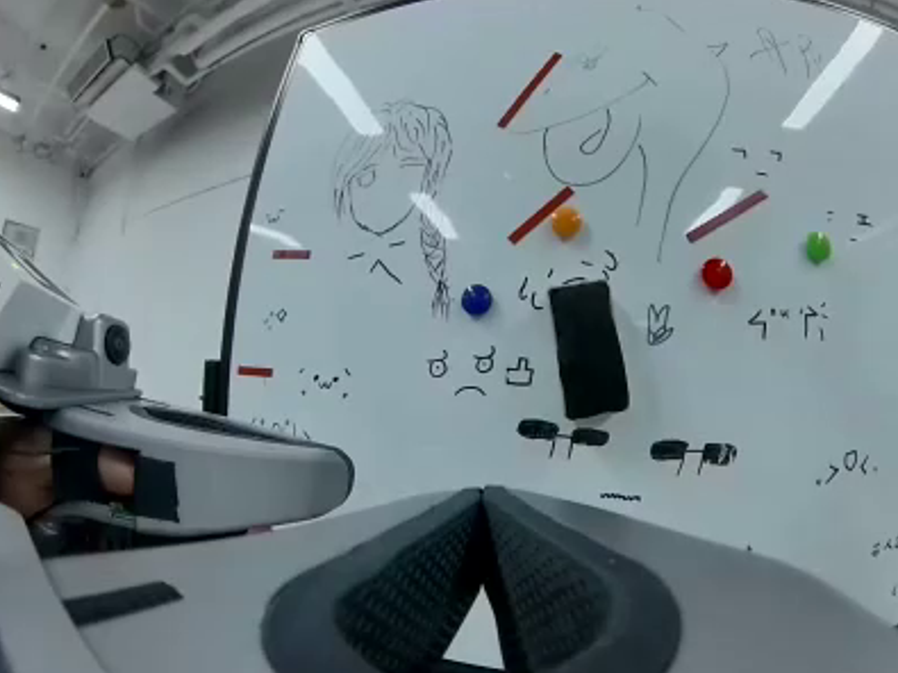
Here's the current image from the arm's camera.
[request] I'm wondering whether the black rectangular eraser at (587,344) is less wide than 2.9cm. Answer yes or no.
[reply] No
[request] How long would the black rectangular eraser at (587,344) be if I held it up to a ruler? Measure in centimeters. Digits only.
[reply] 10.9
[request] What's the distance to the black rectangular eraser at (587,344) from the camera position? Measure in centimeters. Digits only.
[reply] 27.2
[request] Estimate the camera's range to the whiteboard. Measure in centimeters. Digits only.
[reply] 37.0
